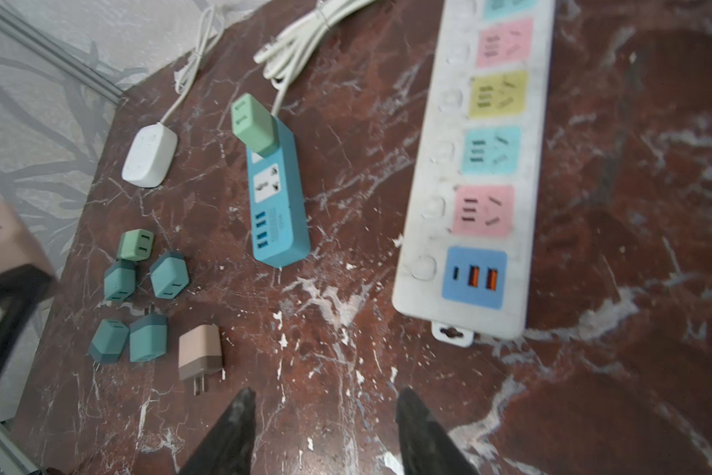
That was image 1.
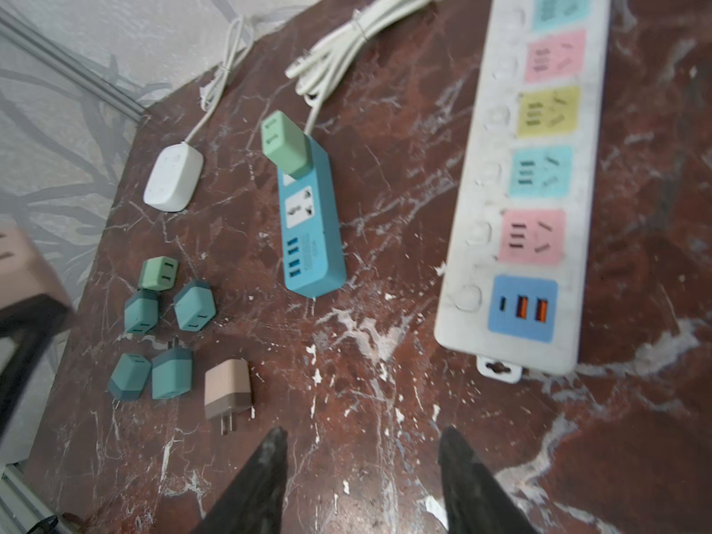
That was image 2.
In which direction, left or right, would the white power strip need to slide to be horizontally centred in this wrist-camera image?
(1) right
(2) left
2
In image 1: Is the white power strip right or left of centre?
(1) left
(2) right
2
